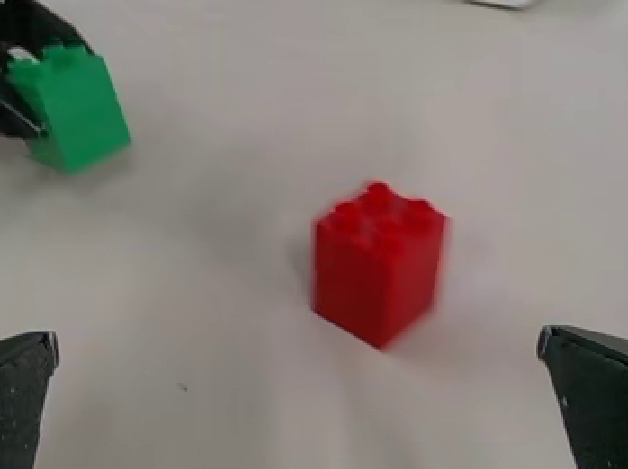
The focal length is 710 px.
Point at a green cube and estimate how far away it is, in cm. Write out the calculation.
Position in the image: (69, 90)
Endpoints: (48, 49), (88, 165)
Span in pixels = √((88 - 48)² + (165 - 49)²) = 123 px
Physical span ≈ 5.2 cm
Distance from the camera = focal length × physical span / span in pixels = 710 × 5.2 / 123 = 30.0 cm
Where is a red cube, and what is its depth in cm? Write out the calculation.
Position in the image: (380, 239)
Endpoints: (364, 340), (386, 185)
Span in pixels = √((386 - 364)² + (340 - 185)²) = 157 px
Physical span ≈ 5.1 cm
Distance from the camera = focal length × physical span / span in pixels = 710 × 5.1 / 157 = 23.1 cm
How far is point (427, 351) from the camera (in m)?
0.230
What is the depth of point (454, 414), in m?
0.208
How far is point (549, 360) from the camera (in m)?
0.103
